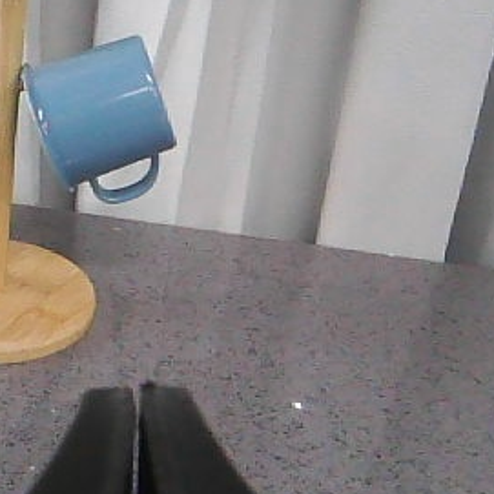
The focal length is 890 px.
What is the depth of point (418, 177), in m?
0.65
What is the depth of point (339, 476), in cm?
43.8
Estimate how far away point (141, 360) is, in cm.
50.7
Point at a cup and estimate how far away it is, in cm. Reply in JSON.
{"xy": [95, 101], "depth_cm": 46.5}
